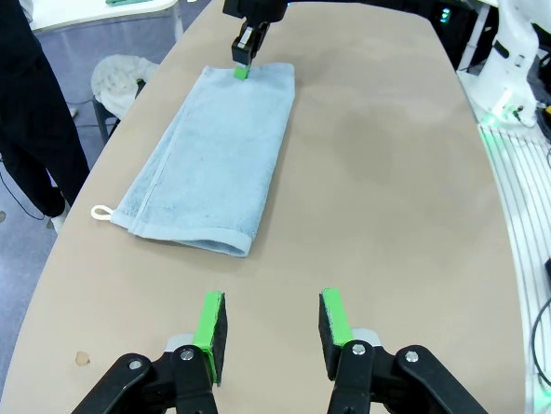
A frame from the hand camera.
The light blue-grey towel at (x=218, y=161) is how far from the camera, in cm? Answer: 44.7 cm.
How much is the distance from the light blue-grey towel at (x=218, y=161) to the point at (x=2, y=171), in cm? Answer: 205.3 cm.
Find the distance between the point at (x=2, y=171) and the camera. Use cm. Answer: 163.9 cm.
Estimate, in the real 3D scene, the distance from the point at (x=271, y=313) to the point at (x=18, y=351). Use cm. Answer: 30.9 cm.
